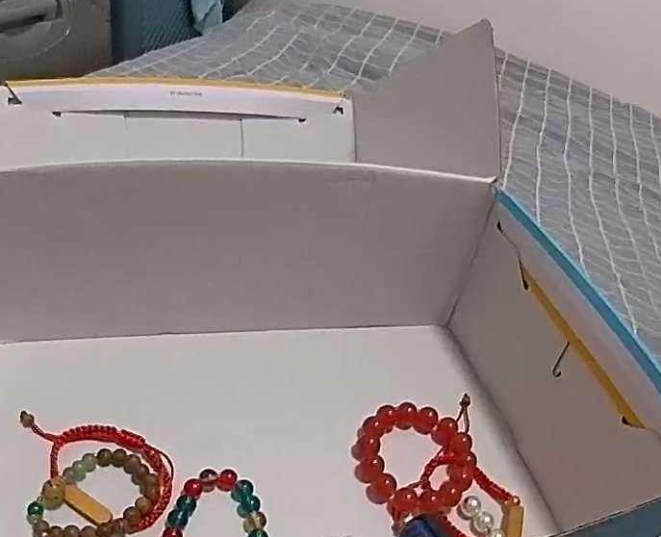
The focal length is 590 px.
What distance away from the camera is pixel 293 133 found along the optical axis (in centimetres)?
57.8

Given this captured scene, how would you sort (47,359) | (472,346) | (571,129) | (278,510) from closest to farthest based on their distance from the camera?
1. (278,510)
2. (47,359)
3. (472,346)
4. (571,129)

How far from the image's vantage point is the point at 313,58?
1.073 m

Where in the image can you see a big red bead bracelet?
(403,451)

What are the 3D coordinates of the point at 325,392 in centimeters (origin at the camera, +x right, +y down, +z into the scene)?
(-0.2, 7.5, 36.0)

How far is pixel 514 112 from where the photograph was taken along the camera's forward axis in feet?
3.467

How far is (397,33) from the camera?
122.9 cm

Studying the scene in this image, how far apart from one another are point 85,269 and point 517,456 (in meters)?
0.290

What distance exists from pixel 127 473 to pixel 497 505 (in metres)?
0.212

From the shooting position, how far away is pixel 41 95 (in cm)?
48.0

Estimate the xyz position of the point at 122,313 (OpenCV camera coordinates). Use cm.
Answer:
(-12.7, 2.6, 34.6)

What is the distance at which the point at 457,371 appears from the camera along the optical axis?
407mm

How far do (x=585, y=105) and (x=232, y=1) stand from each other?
0.871m

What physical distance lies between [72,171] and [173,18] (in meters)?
0.946

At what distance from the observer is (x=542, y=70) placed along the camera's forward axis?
122.3 centimetres

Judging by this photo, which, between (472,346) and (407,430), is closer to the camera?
(407,430)

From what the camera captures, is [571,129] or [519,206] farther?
[571,129]

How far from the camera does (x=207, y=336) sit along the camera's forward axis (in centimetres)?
37.7
